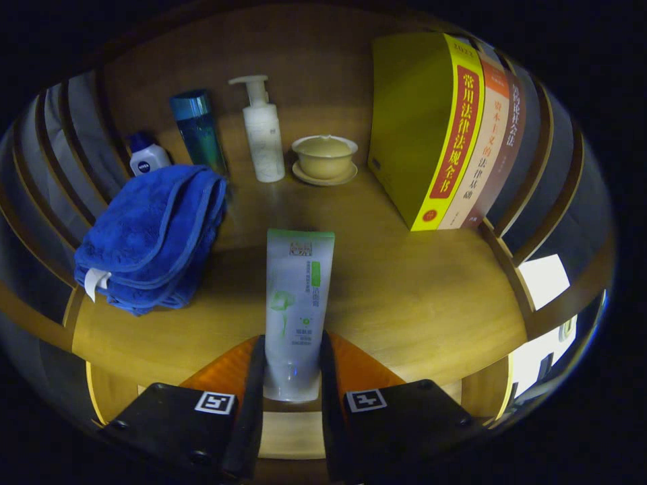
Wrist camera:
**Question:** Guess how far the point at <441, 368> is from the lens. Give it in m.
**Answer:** It's roughly 0.175 meters from the lens.

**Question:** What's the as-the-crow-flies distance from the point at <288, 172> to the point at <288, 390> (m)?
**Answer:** About 0.398 meters apart.

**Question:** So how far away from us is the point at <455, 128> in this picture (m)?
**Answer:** Somewhere near 0.175 meters.

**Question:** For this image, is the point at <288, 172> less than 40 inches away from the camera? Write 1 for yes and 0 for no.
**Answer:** 1

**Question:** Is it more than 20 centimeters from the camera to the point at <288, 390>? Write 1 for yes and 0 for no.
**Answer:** 0

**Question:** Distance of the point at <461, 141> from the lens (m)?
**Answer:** Approximately 0.189 meters.

